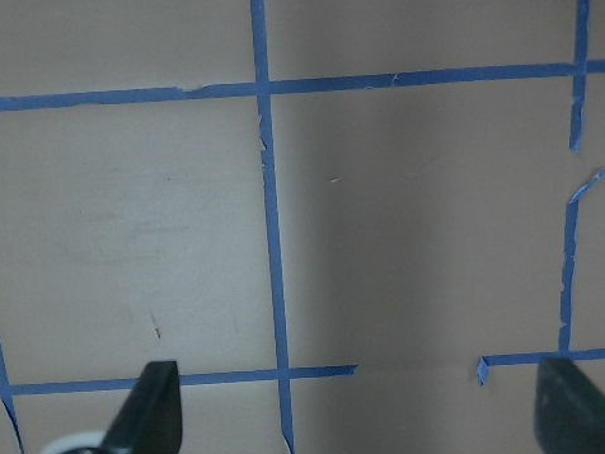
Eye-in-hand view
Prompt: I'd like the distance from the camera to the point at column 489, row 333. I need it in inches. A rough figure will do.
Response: 19 in

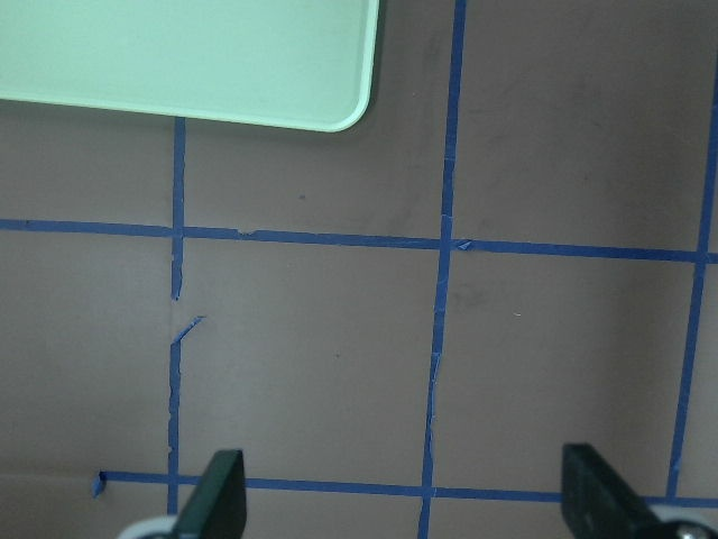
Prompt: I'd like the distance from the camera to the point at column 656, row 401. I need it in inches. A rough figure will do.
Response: 19 in

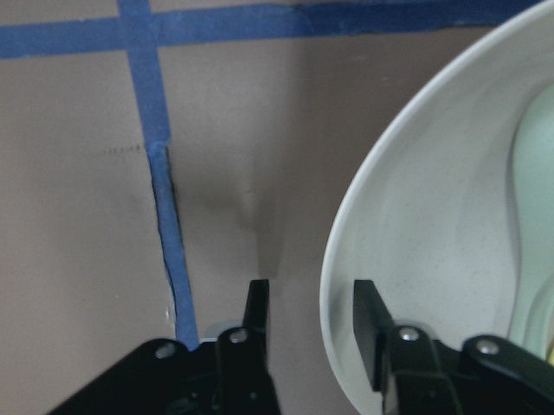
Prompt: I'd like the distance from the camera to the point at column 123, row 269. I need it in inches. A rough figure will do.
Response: 7 in

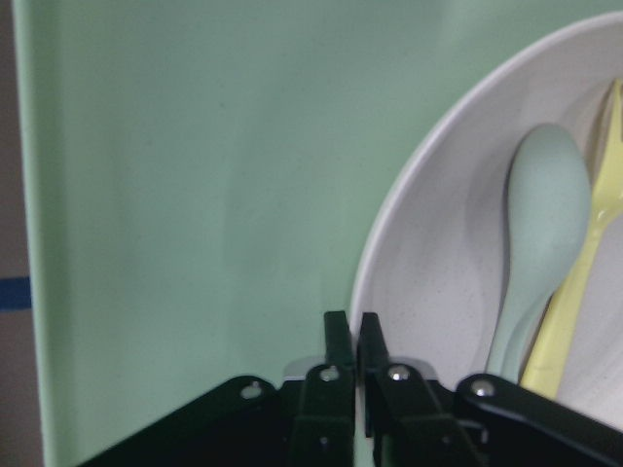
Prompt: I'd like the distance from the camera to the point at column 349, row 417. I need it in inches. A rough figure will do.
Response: 4 in

